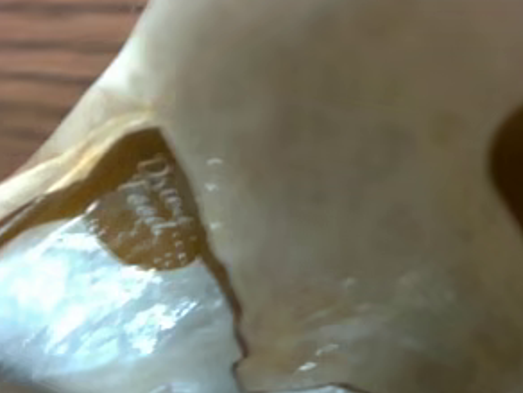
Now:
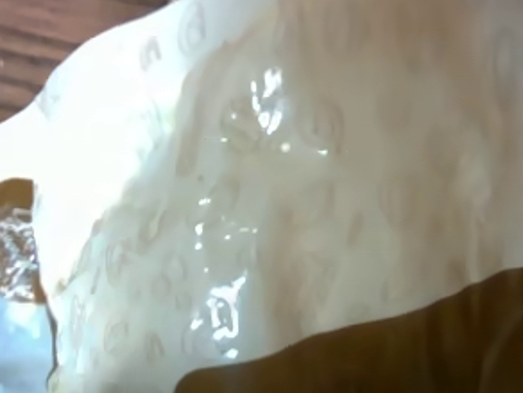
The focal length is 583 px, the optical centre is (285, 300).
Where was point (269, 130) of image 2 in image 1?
out of view
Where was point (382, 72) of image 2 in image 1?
out of view
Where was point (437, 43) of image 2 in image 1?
out of view
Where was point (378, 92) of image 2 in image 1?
out of view
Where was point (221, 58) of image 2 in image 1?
out of view
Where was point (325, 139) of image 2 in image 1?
out of view
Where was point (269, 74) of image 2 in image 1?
out of view
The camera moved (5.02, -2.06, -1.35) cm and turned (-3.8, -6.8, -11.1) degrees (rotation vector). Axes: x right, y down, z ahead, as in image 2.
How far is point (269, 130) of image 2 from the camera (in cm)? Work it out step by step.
In image 1: out of view, so can't triangulate
Depth ≈ 7.8 cm
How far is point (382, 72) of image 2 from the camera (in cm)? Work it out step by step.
In image 1: out of view, so can't triangulate
Depth ≈ 7.3 cm
